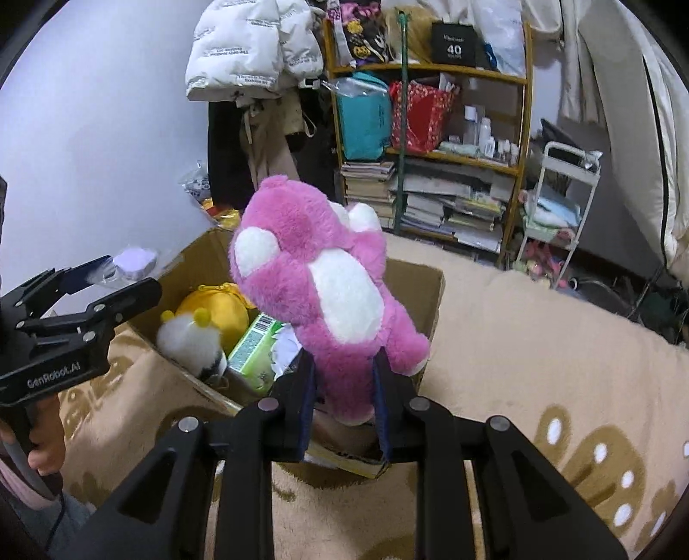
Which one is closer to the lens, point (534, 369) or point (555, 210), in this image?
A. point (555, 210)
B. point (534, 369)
B.
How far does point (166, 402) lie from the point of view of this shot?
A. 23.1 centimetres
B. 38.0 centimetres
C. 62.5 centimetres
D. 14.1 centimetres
A.
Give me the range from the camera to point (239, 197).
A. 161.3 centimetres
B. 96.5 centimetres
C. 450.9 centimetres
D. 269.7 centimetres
B.
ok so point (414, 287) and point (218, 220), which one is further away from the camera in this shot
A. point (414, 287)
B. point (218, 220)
B.
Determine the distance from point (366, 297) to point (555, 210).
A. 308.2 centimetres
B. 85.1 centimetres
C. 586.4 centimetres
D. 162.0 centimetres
B.
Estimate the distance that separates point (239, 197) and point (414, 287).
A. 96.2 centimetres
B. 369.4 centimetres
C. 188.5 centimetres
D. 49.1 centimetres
A.
